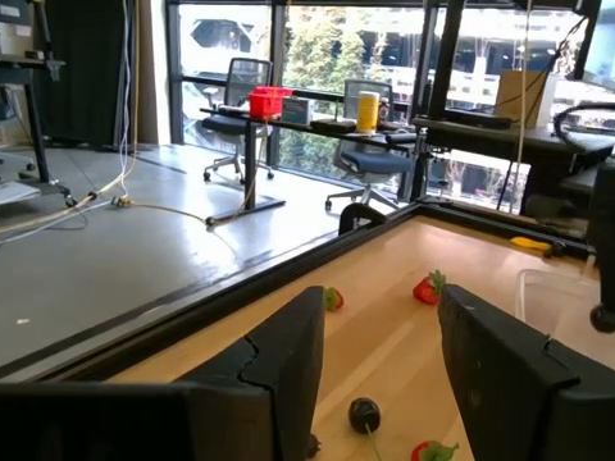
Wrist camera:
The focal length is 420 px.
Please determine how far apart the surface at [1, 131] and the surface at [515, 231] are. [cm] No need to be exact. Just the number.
432

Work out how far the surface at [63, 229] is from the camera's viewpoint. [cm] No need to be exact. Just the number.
257

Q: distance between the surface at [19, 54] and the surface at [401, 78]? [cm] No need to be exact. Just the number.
249

